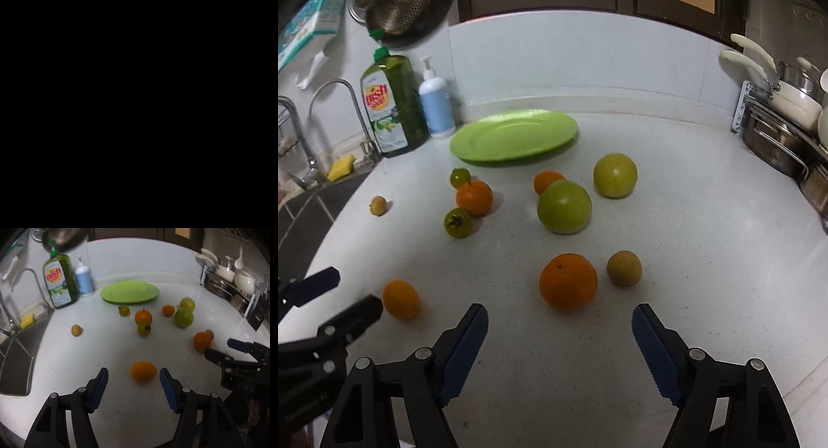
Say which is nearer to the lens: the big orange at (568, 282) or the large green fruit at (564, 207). The big orange
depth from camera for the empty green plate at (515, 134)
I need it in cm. 39.6 centimeters
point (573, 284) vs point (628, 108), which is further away Point (628, 108)
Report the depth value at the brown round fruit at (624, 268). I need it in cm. 17.0 centimeters
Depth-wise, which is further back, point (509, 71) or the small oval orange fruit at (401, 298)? Point (509, 71)
